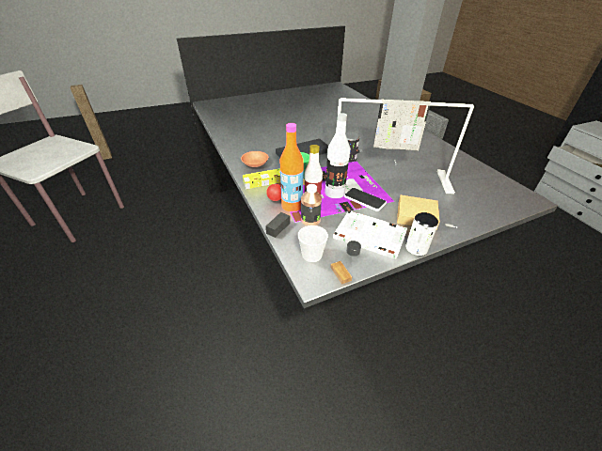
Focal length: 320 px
[request] Depth of the bottle at (x=310, y=206) from the viewer? Reply in plain English.
[reply] Close to 100 cm.
[request] Depth of the box at (x=277, y=225) from the viewer? Reply in plain English.
[reply] Close to 101 cm.
[request] Depth of the cup at (x=312, y=238) from the viewer? Reply in plain English.
[reply] Close to 96 cm.
[request] Depth of the bowl at (x=254, y=159) from the viewer? Reply in plain English.
[reply] Close to 139 cm.
[request] Depth of the spot at (x=576, y=174) from the viewer? Reply in plain English.
[reply] Close to 207 cm.
